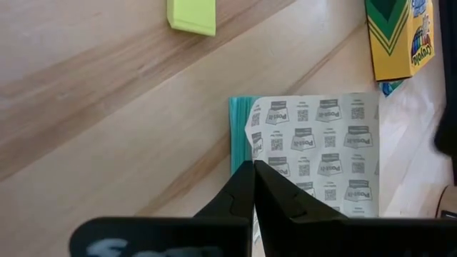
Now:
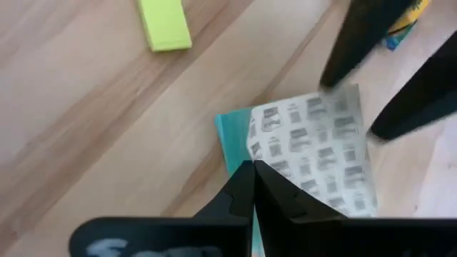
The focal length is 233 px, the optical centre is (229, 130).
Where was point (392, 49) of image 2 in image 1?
[386, 95]
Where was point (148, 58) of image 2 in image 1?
[161, 34]
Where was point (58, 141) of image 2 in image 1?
[25, 104]
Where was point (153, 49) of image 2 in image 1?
[172, 25]
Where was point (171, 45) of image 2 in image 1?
[192, 27]
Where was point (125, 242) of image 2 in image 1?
on the gripper
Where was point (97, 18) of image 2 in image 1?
out of view
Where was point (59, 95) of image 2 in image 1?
[42, 46]
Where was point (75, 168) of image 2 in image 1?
[40, 143]
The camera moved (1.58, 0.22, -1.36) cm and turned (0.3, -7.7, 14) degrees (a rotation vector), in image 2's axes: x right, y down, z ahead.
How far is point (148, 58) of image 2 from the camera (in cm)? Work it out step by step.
Same point in image 1: (161, 34)
Lens distortion: small
Without the rotation = (161, 34) rotated by (-0.3, 7.7, -14) degrees = (174, 54)
Shift in x = 174 − 148 = 26 px
Pixels from centre = 174 − 229 = -55 px
Depth = (focal length × move right − pixels from centre × move ahead) ÷ shift = (233 × 1.58 − (-55) × (-1.36)) ÷ 26 = (368.14 − 74.8) ÷ 26 = 293.34 ÷ 26 = 11.3 cm
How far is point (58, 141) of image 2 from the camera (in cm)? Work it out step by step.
Same point in image 1: (25, 104)
Lens distortion: small
Without the rotation = (25, 104) rotated by (-0.3, 7.7, -14) degrees = (75, 149)
Shift in x = 75 − 58 = 17 px
Pixels from centre = 75 − 229 = -154 px
Depth = (focal length × move right − pixels from centre × move ahead) ÷ shift = (233 × 1.58 − (-154) × (-1.36)) ÷ 17 = (368.14 − 209.44) ÷ 17 = 158.7 ÷ 17 = 9.3 cm
